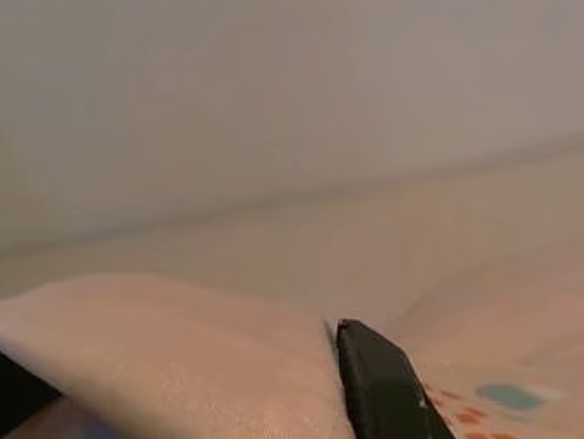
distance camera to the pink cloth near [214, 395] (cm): 7.8
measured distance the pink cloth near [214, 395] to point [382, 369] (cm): 2.0
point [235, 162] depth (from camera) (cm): 92.8
